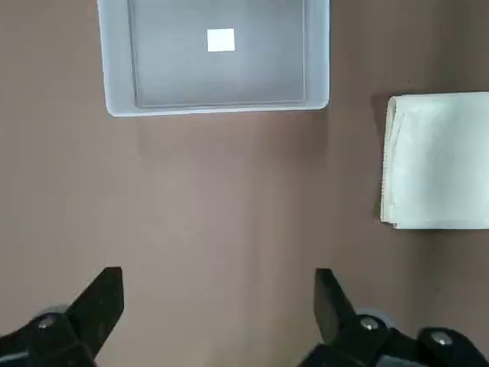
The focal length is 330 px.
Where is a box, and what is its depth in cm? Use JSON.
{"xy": [219, 40], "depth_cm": 56.4}
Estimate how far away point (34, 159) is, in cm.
59.2
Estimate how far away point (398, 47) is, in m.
0.562
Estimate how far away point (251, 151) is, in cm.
58.9
